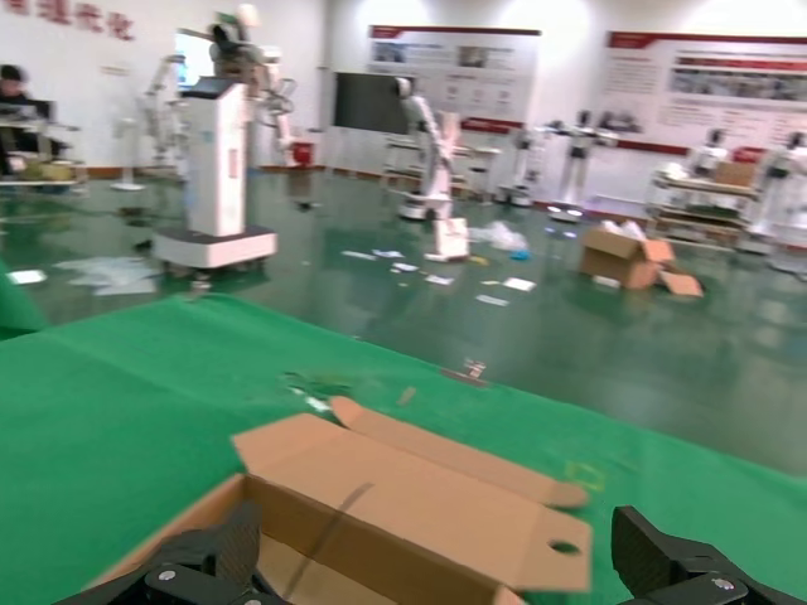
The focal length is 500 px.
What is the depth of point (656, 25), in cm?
525.5
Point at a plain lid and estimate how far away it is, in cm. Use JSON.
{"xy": [497, 535], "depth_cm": 40.9}
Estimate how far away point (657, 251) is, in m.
3.806
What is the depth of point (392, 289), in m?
3.257
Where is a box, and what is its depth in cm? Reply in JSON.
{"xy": [618, 257], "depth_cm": 381.2}
